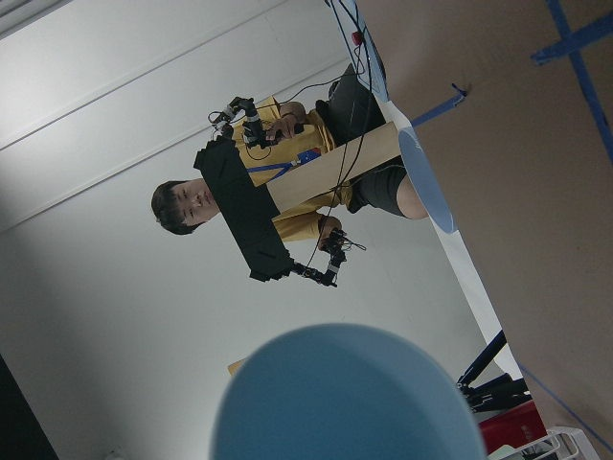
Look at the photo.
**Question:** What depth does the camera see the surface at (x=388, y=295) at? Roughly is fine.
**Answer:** About 257 centimeters from the camera.

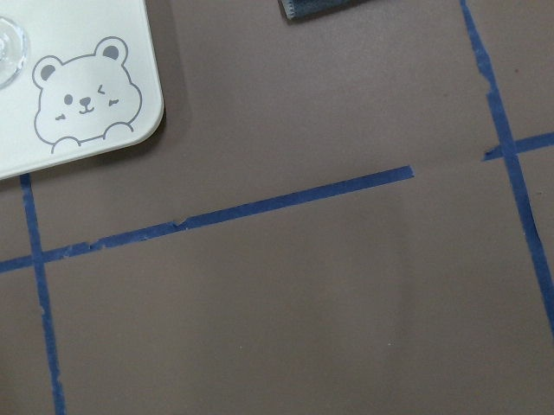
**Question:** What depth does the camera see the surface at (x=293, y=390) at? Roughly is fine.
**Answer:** About 31 centimeters from the camera.

